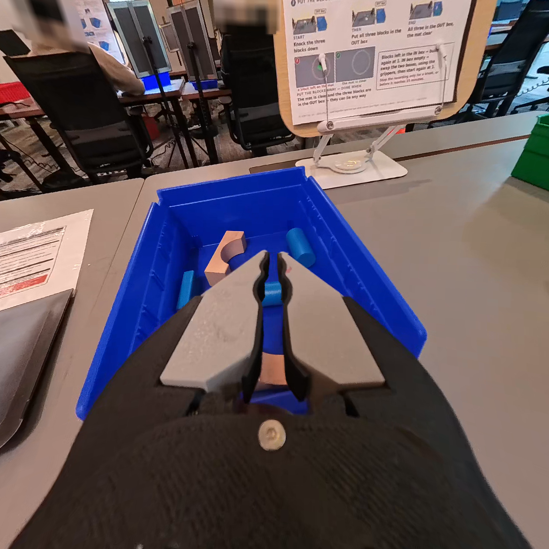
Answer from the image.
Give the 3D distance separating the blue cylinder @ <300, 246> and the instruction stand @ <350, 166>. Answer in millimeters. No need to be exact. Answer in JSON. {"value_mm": 331}
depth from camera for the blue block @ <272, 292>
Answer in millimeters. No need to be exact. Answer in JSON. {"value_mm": 275}
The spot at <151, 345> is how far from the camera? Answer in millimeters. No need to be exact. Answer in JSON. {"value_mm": 74}
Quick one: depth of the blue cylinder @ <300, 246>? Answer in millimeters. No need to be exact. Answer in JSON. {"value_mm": 322}
